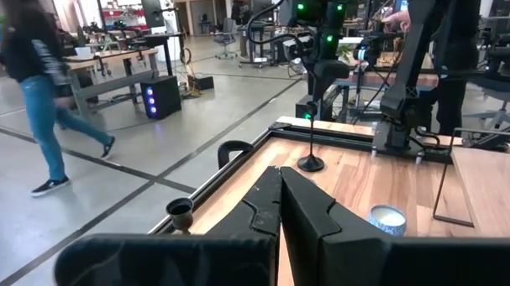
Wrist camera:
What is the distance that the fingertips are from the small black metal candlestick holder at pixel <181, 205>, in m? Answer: 0.252 m.
